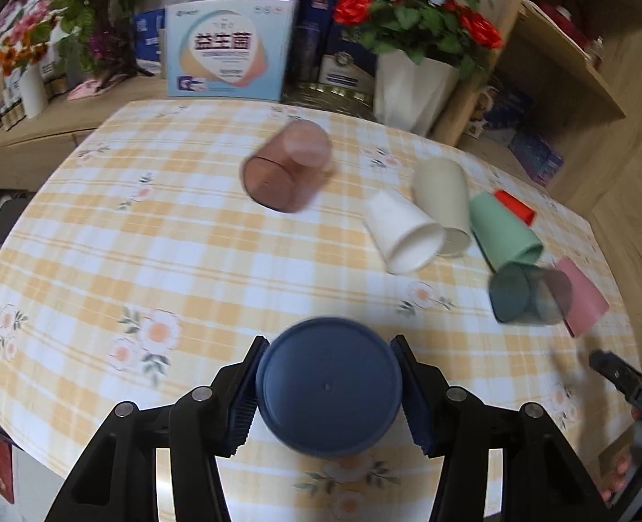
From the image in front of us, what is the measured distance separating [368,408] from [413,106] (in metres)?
0.54

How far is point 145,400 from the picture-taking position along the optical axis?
0.16 metres

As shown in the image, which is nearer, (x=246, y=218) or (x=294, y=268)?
(x=294, y=268)

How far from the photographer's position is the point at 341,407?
81mm

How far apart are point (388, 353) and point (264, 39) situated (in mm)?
595

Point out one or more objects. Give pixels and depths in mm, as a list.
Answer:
- dark blue cup (329,386): 85 mm
- light blue box (228,49): 432 mm

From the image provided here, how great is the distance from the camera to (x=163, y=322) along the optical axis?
7.78 inches

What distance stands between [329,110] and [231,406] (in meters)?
0.60

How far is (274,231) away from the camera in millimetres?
275

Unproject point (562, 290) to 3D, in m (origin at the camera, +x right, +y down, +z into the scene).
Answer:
(0.272, 0.031, 0.224)

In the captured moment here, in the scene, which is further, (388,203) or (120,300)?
(388,203)

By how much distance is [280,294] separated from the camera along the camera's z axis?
0.770 feet

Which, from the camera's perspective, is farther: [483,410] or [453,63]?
[453,63]

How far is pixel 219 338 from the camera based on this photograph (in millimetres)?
201

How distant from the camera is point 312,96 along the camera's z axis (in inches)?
22.87

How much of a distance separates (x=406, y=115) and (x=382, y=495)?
0.58m

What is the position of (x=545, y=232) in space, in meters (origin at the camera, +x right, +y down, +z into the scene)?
(0.434, -0.058, 0.409)

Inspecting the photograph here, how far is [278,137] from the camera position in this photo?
27.3 centimetres
